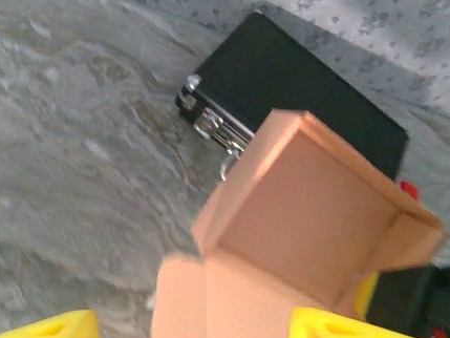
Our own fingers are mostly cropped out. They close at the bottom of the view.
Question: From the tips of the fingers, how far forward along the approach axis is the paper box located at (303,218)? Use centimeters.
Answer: 18.3

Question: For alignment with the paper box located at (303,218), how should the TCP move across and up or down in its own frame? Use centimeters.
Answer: 7.9 to the right, 8.1 down

